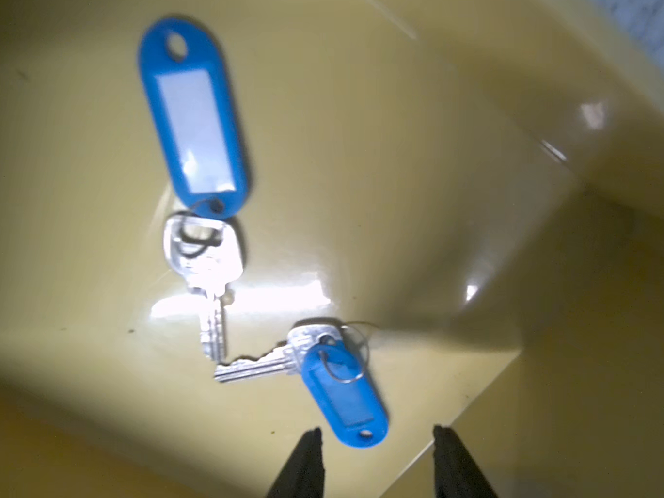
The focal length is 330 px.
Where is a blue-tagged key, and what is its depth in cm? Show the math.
Position in the image: (182, 71)
Edge pixels: (156, 128), (233, 108)
Size in the image = √((233 - 156)² + (128 - 108)²) = 80 px
Physical size ≈ 2.2 cm
Depth = focal length · physical size / size in the image = 330 · 2.2 / 80 = 9.1 cm
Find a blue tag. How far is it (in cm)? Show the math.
Position in the image: (341, 390)
Edge pixels: (320, 409), (368, 381)
Size in the image = √((368 - 320)² + (409 - 381)²) = 56 px
Physical size ≈ 2.2 cm
Depth = focal length · physical size / size in the image = 330 · 2.2 / 56 = 13.0 cm
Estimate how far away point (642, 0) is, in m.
0.082
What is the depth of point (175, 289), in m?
0.117
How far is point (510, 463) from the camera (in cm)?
9.8
